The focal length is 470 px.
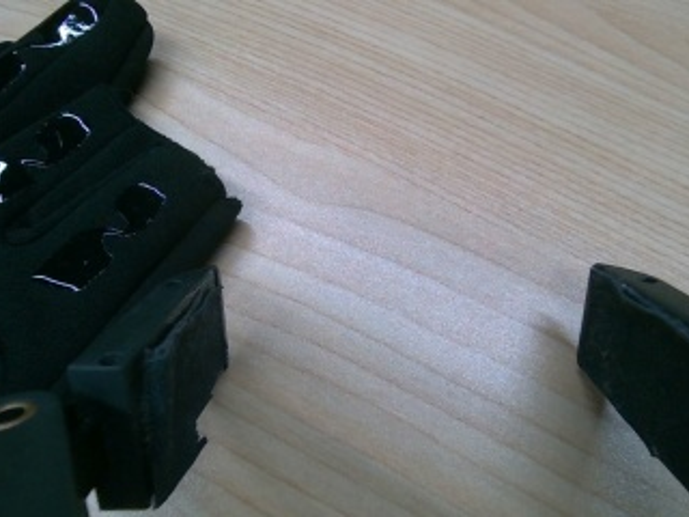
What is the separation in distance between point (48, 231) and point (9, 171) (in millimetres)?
21

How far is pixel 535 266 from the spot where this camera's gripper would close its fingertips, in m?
0.034

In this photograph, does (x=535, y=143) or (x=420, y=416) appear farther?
(x=535, y=143)

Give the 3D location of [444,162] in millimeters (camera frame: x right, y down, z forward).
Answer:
(28, -26, 127)

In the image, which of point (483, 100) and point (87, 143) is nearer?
point (87, 143)

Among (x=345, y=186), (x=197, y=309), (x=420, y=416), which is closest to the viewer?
(x=197, y=309)

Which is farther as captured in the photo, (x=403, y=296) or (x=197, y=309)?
(x=403, y=296)

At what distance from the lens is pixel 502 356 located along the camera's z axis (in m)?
0.102

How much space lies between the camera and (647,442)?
0.071 metres

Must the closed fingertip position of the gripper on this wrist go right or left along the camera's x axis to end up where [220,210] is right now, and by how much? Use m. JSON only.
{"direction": "left", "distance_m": 0.042}

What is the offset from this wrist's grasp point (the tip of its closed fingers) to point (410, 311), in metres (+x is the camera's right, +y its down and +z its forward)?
(0.002, 0.006, -0.004)

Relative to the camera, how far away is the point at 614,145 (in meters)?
0.128

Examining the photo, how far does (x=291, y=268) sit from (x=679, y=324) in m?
0.078

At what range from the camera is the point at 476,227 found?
11.7 cm

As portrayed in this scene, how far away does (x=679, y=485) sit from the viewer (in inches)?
3.50

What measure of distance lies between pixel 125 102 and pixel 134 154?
0.029m

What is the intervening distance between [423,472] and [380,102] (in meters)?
0.100

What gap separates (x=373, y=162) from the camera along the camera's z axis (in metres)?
0.128

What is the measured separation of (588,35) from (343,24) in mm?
80

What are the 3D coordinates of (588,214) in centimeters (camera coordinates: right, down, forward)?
(6.3, -1.1, 11.8)

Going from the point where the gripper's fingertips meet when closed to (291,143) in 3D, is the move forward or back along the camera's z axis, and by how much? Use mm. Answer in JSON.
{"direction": "forward", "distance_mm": 20}

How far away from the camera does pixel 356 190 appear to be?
4.87 inches

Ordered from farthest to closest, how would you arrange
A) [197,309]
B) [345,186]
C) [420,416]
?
[345,186]
[420,416]
[197,309]

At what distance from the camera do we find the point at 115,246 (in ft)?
0.332

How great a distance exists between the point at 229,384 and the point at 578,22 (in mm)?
156

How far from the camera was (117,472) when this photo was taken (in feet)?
0.209

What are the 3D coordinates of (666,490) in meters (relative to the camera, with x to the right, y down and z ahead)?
(0.063, 0.045, 0.089)
